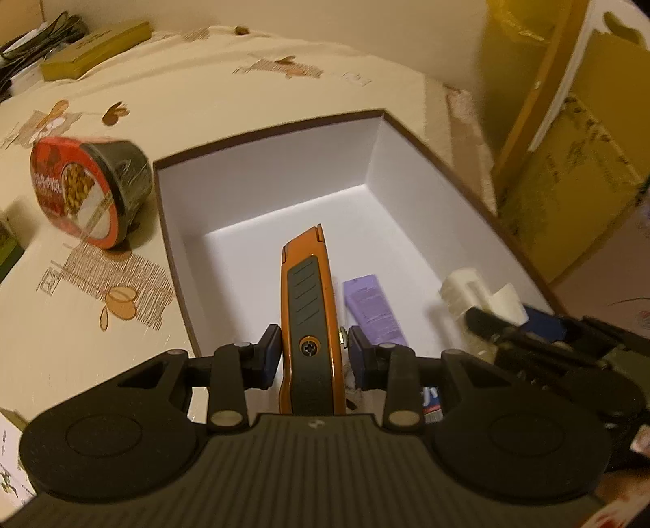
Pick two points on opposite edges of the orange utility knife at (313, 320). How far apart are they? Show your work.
True size ≈ 2.8 cm
Endpoints: (281, 320), (336, 320)
Size in the image = 336 - 281 = 55 px
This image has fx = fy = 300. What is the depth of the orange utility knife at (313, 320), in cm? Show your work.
Distance from the camera = focal length * true size / size in the image = 300 * 2.8 / 55 = 15.3 cm
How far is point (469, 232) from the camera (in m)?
0.257
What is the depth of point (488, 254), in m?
0.243
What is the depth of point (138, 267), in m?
0.298
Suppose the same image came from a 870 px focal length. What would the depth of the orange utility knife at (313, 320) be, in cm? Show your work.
Distance from the camera = focal length * true size / size in the image = 870 * 2.8 / 55 = 44.3 cm
